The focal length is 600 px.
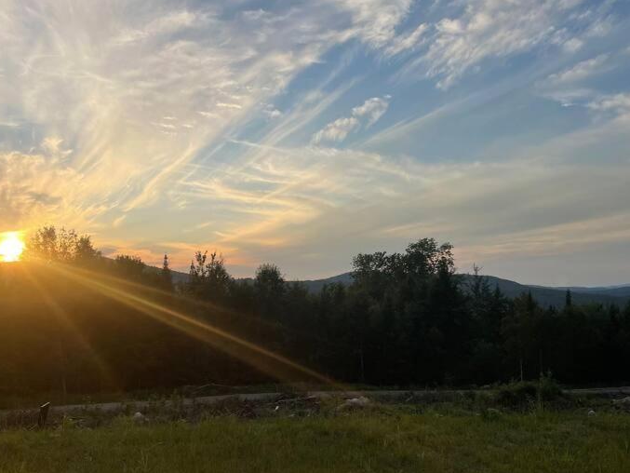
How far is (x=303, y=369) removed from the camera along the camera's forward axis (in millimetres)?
44879

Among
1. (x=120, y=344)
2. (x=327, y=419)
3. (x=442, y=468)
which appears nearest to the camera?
(x=442, y=468)

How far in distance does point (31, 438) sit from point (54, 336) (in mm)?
24862

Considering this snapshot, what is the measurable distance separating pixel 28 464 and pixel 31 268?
110 feet

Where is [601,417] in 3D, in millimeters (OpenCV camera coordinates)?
(7619, 4833, 15977)

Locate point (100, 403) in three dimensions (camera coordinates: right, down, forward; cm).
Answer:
(-948, 742, 2596)

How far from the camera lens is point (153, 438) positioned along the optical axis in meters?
12.1

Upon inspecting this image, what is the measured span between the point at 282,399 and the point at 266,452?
1389cm

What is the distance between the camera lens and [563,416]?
1640 cm

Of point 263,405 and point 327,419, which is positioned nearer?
point 327,419

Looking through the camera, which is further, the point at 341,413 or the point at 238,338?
the point at 238,338

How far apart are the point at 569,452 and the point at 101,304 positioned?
105 ft

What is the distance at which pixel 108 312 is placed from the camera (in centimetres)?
3713

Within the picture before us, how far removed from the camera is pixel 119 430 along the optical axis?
13400mm

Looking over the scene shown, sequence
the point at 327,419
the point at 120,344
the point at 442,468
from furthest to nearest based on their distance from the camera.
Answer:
the point at 120,344, the point at 327,419, the point at 442,468

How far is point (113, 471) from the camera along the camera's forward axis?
358 inches

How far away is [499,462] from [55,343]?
102 feet

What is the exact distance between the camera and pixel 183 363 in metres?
39.2

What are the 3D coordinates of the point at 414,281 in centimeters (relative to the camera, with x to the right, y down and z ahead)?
(987, 455, 5963)

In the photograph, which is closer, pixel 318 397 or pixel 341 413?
pixel 341 413

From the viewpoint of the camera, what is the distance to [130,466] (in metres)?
9.47

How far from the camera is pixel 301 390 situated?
3292 cm

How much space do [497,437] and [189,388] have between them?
23059mm
